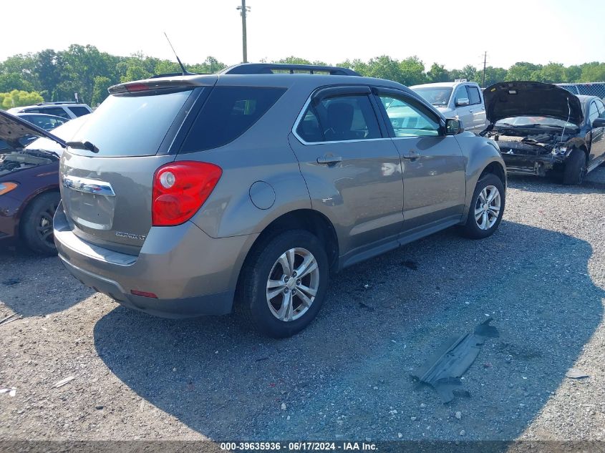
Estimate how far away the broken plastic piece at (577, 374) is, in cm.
299.9
